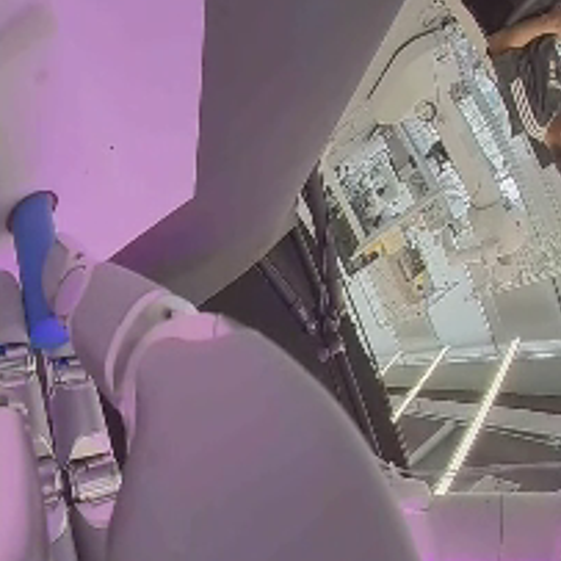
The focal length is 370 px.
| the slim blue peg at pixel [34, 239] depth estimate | 0.11 m |
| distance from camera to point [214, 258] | 0.44 m |
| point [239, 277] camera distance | 0.71 m |
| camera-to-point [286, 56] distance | 0.18 m |
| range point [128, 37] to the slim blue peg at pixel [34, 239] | 0.06 m |
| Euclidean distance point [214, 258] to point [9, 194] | 0.34 m |
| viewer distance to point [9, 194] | 0.11 m |
